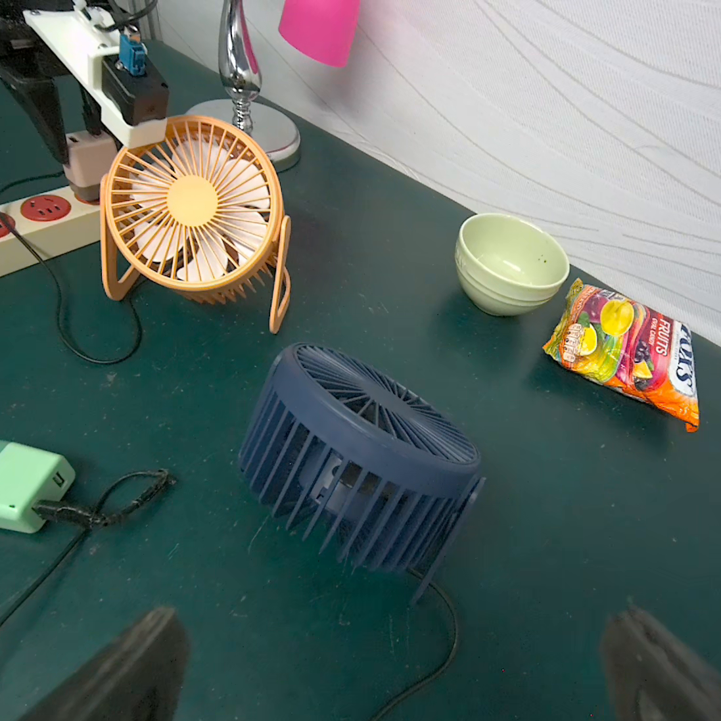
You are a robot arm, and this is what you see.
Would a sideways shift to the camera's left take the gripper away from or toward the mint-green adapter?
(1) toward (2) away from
(1)

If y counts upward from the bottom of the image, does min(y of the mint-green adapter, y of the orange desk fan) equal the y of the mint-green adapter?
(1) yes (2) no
(1)

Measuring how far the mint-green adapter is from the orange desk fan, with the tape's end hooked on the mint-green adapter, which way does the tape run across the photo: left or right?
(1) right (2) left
(1)

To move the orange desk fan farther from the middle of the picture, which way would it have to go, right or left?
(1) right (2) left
(2)

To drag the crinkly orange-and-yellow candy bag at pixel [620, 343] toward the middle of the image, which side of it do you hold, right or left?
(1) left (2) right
(1)

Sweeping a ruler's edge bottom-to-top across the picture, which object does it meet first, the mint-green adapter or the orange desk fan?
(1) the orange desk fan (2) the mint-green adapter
(2)

